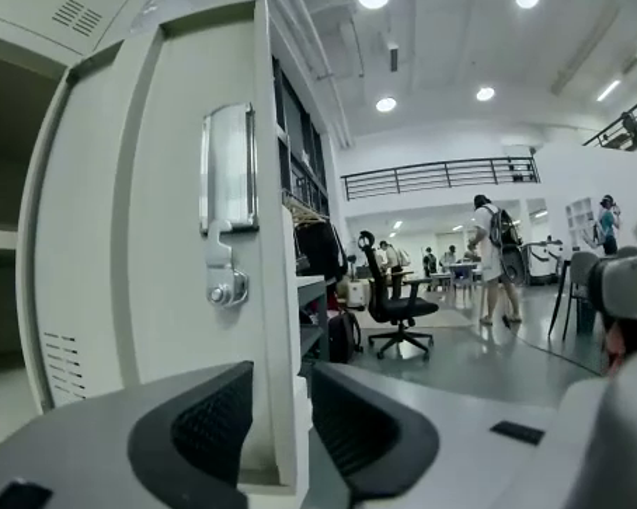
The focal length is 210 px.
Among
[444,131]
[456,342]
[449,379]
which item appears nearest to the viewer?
[449,379]

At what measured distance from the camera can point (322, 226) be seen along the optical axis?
2184mm

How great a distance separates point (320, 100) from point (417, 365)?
202.90 inches

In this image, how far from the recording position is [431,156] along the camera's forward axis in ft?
17.201

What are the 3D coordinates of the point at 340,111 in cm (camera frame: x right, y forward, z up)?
(61.7, 453.1, 336.9)

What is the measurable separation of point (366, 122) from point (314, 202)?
10.815 feet

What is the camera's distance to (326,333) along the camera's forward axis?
51.74 inches

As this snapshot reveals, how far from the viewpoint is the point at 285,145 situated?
2687 millimetres

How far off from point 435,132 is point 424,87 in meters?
1.328

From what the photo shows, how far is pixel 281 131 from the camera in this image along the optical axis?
2.612m

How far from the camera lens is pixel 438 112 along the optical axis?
4.942 m

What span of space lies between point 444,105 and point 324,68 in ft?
11.156

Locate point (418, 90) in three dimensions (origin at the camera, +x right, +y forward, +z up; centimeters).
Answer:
(259.0, 433.8, 395.2)

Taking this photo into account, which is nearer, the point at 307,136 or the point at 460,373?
the point at 460,373

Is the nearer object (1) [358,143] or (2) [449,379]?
(2) [449,379]

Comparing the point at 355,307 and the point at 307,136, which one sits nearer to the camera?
the point at 355,307

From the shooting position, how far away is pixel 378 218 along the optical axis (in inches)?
225.34

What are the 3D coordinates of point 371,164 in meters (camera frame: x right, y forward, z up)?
(1.482, 5.600, 2.438)

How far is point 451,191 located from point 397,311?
489.1 cm

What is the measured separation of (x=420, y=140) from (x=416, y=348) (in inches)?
216.70

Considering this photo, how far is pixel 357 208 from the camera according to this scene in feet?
18.510

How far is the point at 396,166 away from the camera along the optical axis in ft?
17.878

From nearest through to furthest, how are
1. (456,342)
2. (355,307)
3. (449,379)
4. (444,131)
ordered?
1. (449,379)
2. (456,342)
3. (355,307)
4. (444,131)
